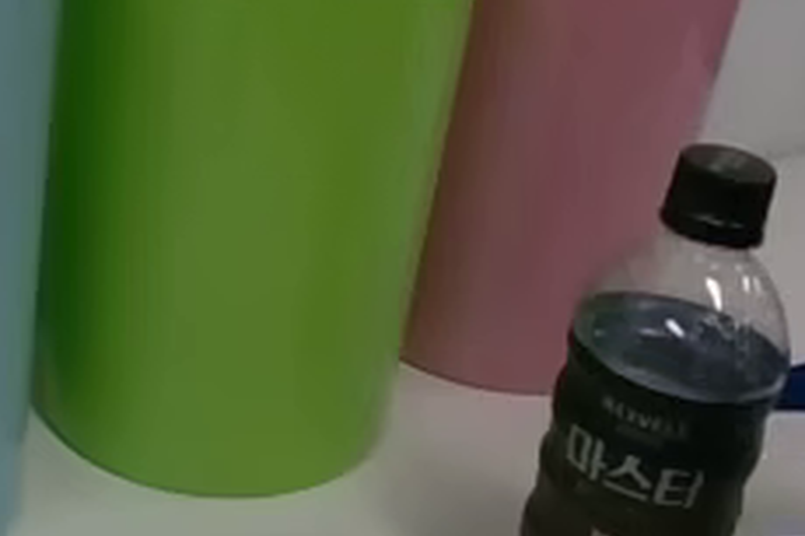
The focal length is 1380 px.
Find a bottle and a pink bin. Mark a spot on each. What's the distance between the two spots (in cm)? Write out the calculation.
Bottle: pixel (659, 411), depth ≈ 39.8 cm
Pink bin: pixel (603, 19), depth ≈ 54.6 cm
Difference across the image ≈ 13.8 cm
Depth difference = 54.6 - 39.8 = 14.8 cm
Straight-line distance = sqrt(difference across the image^2 + depth difference^2) = sqrt(13.8^2 + 14.8^2) = 20.2 cm
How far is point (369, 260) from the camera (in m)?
0.494
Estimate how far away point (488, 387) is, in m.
0.624
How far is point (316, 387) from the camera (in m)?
0.507
